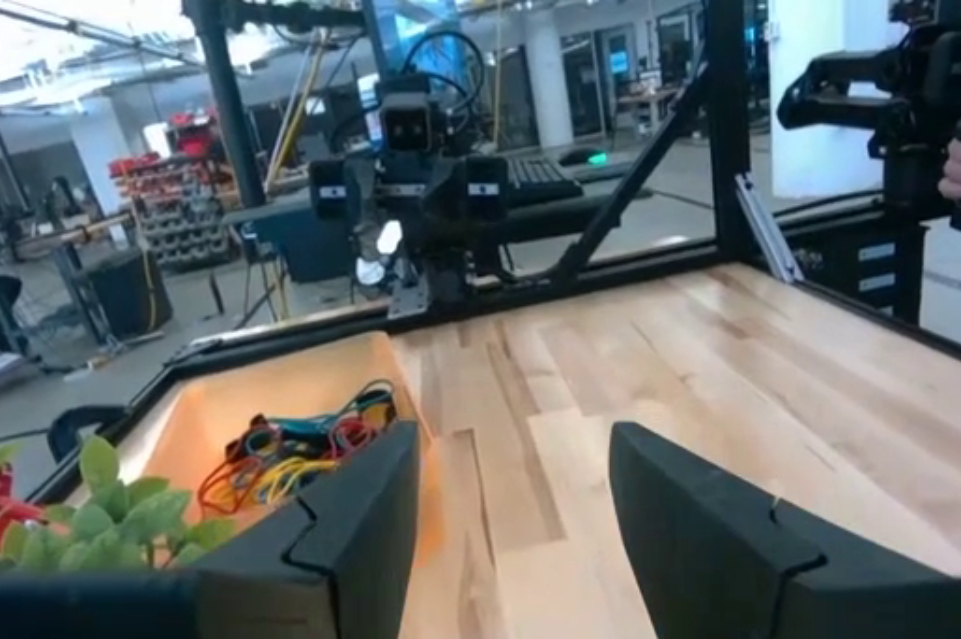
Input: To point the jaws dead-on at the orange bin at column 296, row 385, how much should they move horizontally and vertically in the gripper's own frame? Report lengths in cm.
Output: left by 13.9, down by 13.7
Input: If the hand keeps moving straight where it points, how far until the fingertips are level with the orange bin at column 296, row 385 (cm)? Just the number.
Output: 33.3
